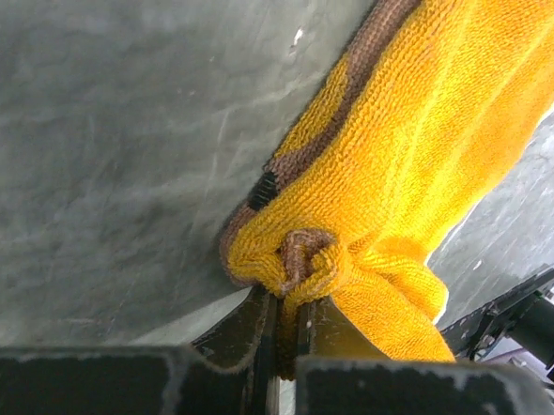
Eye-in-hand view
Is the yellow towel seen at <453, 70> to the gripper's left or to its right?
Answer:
right
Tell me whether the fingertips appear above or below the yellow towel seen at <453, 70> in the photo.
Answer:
below
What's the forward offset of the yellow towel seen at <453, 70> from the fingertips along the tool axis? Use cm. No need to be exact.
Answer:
4 cm
